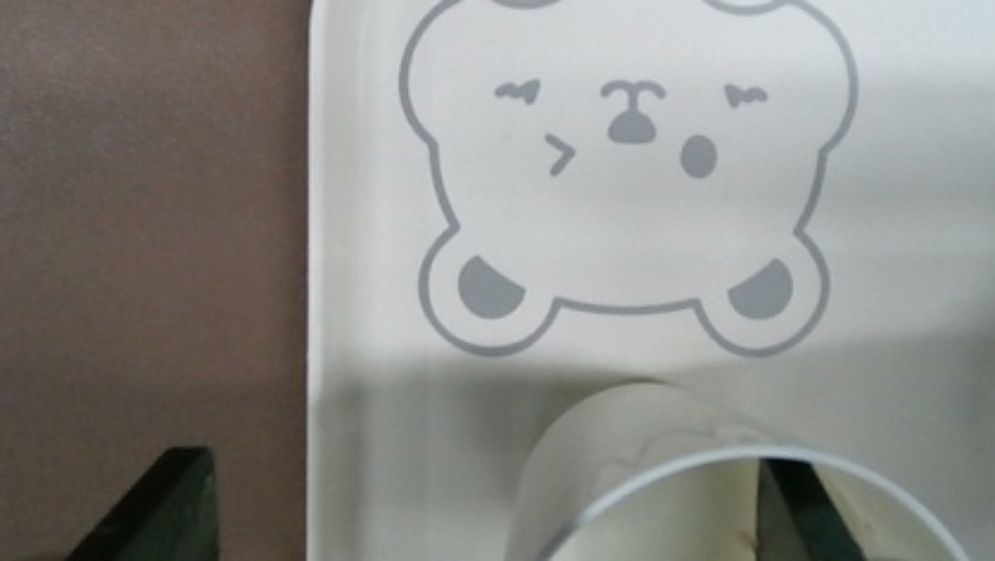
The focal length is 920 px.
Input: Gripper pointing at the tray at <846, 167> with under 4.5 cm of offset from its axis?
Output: No
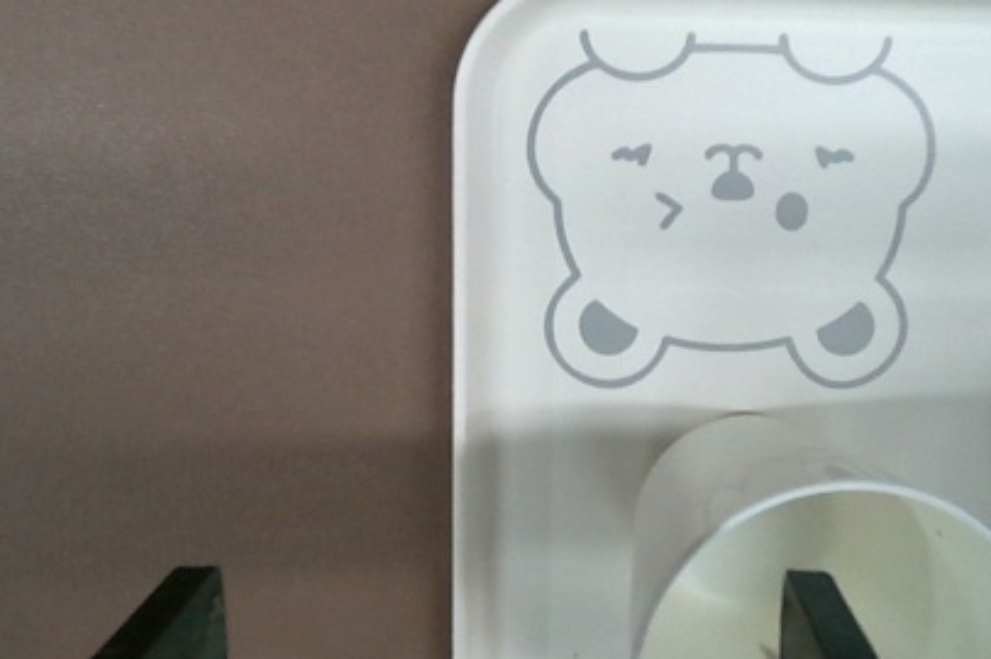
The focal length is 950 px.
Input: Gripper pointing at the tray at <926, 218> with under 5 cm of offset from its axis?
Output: No
